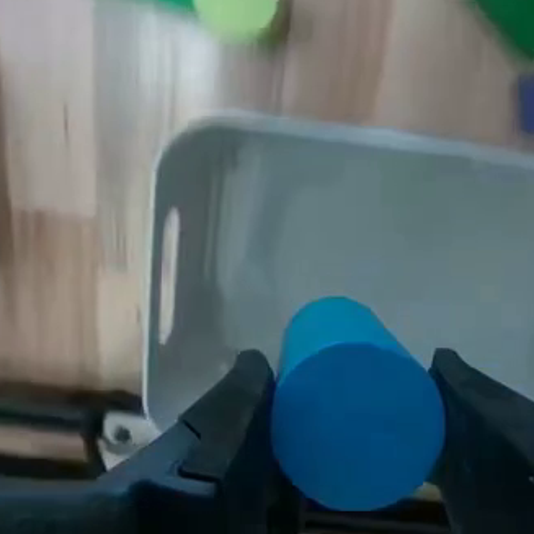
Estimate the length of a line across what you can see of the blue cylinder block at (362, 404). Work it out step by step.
True span ~ 2.7 cm
Edge pixels: (275, 404), (441, 404)
Span in the image = 441 - 275 = 166 px
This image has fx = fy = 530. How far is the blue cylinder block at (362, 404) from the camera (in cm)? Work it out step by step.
Depth = focal length * true span / span in the image = 530 * 2.7 / 166 = 8.6 cm
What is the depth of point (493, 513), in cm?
7.2
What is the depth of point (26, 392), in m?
0.30
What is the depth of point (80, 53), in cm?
23.9
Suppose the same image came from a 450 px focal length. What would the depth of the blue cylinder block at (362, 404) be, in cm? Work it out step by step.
Depth = focal length * true span / span in the image = 450 * 2.7 / 166 = 7.3 cm
